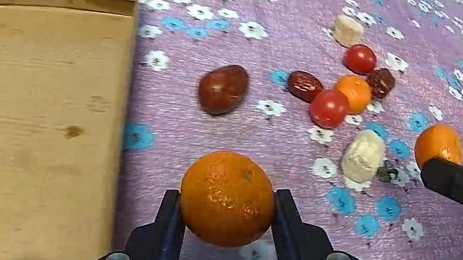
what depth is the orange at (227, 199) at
Around 10.3 centimeters
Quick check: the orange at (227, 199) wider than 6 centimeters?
No
